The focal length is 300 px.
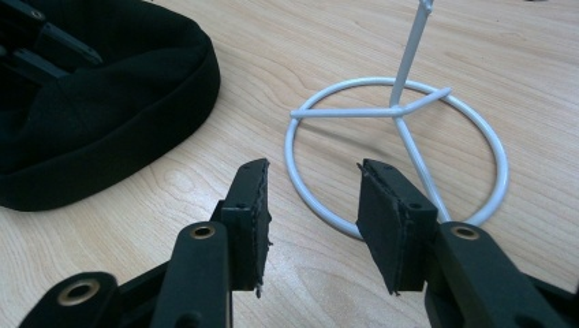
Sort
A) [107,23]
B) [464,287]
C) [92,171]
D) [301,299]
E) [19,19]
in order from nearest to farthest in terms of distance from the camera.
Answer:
[464,287], [301,299], [92,171], [19,19], [107,23]

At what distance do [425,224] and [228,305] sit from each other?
49mm

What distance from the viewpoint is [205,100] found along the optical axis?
0.698 ft

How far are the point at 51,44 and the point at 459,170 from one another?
286mm

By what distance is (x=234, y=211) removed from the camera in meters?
0.07

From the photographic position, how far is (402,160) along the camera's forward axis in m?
0.18

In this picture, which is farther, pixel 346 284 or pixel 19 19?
pixel 19 19

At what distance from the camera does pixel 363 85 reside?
23.1cm

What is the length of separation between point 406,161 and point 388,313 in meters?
0.09

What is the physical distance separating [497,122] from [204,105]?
0.20m

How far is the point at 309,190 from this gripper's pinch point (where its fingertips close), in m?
0.07

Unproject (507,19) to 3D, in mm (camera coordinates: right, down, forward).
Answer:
(205, -135, 277)

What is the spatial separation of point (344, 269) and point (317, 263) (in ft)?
0.05

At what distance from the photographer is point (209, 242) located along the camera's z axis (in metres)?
0.07

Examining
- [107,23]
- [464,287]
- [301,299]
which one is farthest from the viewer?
[107,23]

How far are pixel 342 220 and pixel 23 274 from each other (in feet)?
0.56

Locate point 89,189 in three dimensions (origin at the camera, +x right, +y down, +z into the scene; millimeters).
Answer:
(-122, 16, 180)

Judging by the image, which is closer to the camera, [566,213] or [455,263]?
[455,263]

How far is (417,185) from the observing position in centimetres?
17.4

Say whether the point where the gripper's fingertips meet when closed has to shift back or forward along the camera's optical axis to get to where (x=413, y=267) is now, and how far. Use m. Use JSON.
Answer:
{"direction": "back", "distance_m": 0.037}

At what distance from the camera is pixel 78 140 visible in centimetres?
16.7

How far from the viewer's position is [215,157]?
19.6 cm

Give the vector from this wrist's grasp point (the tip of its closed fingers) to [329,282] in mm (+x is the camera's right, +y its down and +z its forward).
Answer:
(11, 51, 32)

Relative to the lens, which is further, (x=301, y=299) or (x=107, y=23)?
(x=107, y=23)

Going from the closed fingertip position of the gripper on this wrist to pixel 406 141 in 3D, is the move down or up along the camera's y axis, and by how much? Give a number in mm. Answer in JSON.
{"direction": "up", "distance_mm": 19}

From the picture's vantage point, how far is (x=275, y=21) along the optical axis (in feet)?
0.98

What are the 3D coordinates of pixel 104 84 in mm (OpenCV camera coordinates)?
(-108, -46, 172)
